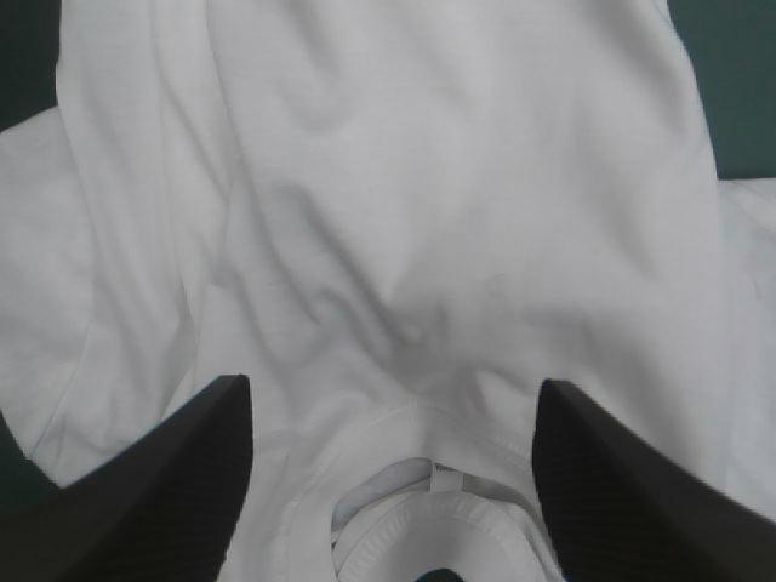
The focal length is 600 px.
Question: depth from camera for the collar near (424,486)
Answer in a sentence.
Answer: Measured from the camera, the collar near (424,486) is 234 mm away.

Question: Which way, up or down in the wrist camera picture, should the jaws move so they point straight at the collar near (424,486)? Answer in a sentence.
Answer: To face the collar near (424,486) head-on, the arm should shift in its camera frame down.

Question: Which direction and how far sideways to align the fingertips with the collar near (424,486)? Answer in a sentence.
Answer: The side offset from the fingertips to the collar near (424,486) works out to 13 mm right.

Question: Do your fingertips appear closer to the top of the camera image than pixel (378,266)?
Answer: No.

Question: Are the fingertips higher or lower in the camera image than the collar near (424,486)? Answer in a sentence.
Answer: The fingertips are higher in the camera image.

